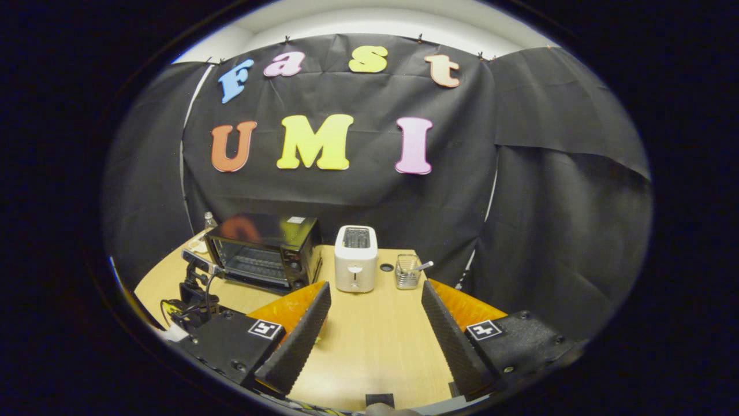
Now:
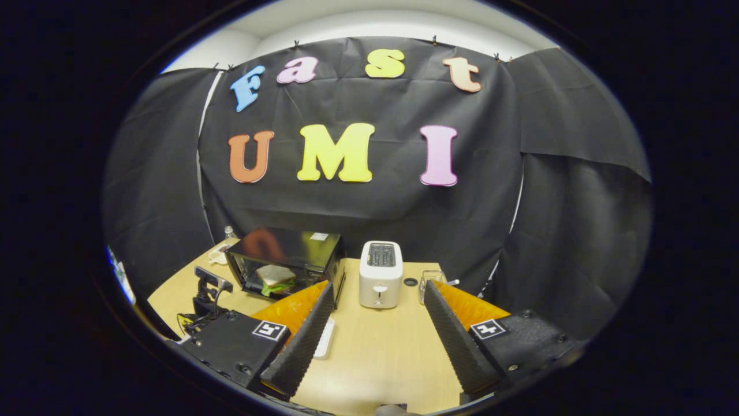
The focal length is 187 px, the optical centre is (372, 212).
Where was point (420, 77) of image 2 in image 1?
[400, 72]
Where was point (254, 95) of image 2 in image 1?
[240, 87]
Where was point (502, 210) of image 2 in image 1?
[477, 200]
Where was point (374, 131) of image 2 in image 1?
[353, 122]
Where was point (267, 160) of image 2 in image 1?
[248, 149]
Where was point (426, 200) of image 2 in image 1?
[401, 188]
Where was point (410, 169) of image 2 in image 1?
[386, 157]
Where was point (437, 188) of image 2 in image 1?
[412, 176]
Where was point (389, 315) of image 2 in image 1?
[366, 300]
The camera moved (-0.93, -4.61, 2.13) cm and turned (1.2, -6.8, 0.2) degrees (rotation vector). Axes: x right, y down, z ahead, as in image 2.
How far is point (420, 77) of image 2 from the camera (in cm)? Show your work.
Match in image 1: (400, 72)
Lens distortion: too large to triangulate
Depth ~ 64.1 cm
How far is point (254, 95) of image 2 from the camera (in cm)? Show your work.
Match in image 1: (240, 87)
Lens distortion: too large to triangulate
Depth ~ 67.1 cm
